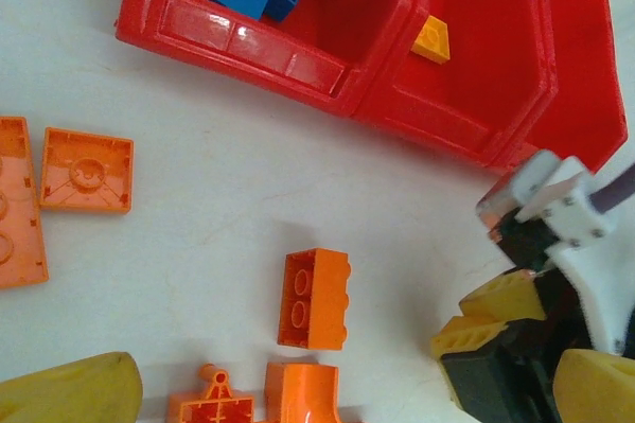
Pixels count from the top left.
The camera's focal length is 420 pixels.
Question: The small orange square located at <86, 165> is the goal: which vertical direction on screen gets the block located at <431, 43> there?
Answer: down

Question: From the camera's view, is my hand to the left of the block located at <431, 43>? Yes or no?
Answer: yes

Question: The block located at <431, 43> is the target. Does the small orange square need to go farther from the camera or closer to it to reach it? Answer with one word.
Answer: farther

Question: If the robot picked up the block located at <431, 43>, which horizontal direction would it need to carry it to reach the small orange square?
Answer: left

